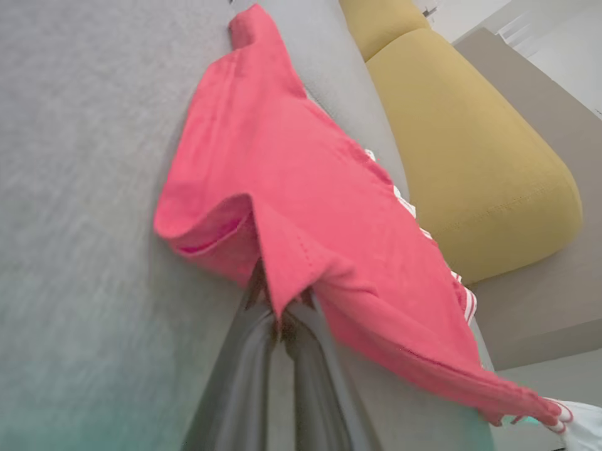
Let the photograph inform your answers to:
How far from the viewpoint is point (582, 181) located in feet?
2.903

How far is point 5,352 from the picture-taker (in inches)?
2.65

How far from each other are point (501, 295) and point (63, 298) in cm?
104.2

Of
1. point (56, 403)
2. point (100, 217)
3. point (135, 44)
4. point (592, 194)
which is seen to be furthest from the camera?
point (592, 194)

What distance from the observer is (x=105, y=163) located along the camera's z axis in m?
0.109

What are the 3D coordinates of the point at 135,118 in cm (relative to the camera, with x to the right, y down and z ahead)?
(-7.1, -4.6, 12.7)

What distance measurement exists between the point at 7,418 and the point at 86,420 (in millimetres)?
18

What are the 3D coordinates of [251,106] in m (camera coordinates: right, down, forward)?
(-0.030, -0.070, 0.183)

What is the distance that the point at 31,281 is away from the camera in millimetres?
77

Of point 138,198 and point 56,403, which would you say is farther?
point 138,198

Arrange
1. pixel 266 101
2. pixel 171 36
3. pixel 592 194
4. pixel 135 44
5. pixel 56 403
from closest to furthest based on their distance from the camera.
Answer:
pixel 56 403
pixel 135 44
pixel 171 36
pixel 266 101
pixel 592 194

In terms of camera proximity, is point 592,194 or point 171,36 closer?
point 171,36

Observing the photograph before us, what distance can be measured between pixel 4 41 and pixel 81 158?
47 millimetres

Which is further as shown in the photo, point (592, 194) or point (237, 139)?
point (592, 194)

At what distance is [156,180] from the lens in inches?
4.87

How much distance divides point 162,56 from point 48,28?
56mm

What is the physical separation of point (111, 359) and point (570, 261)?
105.0 centimetres

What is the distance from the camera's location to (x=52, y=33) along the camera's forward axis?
0.367 ft

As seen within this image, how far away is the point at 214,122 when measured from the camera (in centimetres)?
15.7

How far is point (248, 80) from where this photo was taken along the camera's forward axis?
0.189 metres

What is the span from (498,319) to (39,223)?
1037 mm

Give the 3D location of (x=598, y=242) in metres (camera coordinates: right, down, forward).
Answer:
(0.758, 0.044, 0.805)

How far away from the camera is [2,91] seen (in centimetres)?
8.8
